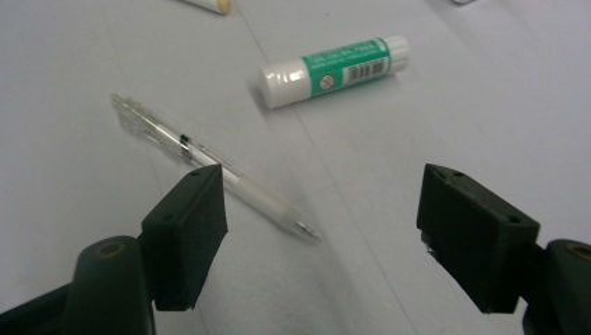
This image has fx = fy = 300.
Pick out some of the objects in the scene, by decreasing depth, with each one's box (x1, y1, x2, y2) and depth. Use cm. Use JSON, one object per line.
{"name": "white mechanical pencil", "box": [112, 94, 321, 240], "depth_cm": 18.5}
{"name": "white cylindrical object", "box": [259, 36, 408, 109], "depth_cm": 17.7}

